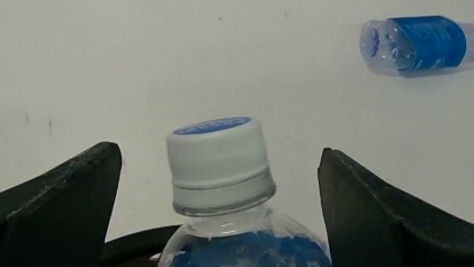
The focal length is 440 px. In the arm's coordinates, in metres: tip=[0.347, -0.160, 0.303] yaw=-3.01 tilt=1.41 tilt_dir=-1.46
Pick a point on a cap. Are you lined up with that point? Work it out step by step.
Cap: pixel (218, 158)
Spot straight below the gripper: (217, 156)
Offset right in the image ≈ -0.001 m
Offset up in the image ≈ -0.010 m
Image right, in the arm's axes = (cos(yaw), sin(yaw)) = (cos(-3.01), sin(-3.01)) = (-0.991, -0.131)
Image up, in the arm's axes = (-sin(yaw), cos(yaw)) = (0.131, -0.991)
Move = offset right × image right + offset up × image up = -0.001 × (-0.991, -0.131) + (-0.010) × (0.131, -0.991) = (0.000, 0.010) m
Goal = tip + move = (0.347, -0.160) + (0.000, 0.010) = (0.347, -0.150) m
Distance to move = √(0.000² + 0.010²) = 0.010 m
Lined up (within 0.02 m)? 0.010 < 0.02, so yes
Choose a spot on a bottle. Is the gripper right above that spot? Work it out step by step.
Bottle: pixel (413, 45)
Spot straight below the gripper: (217, 156)
Offset right in the image ≈ 0.234 m
Offset up in the image ≈ 0.247 m
Image right, in the arm's axes = (cos(yaw), sin(yaw)) = (cos(-3.01), sin(-3.01)) = (-0.991, -0.131)
Image up, in the arm's axes = (-sin(yaw), cos(yaw)) = (0.131, -0.991)
Move = offset right × image right + offset up × image up = 0.234 × (-0.991, -0.131) + 0.247 × (0.131, -0.991) = (-0.200, -0.275) m
Goal = tip + move = (0.347, -0.160) + (-0.200, -0.275) = (0.147, -0.435) m
Distance to move = √((-0.200)² + (-0.275)²) = 0.340 m
Lined up (within 0.02 m)? 0.340 ≥ 0.02, so no
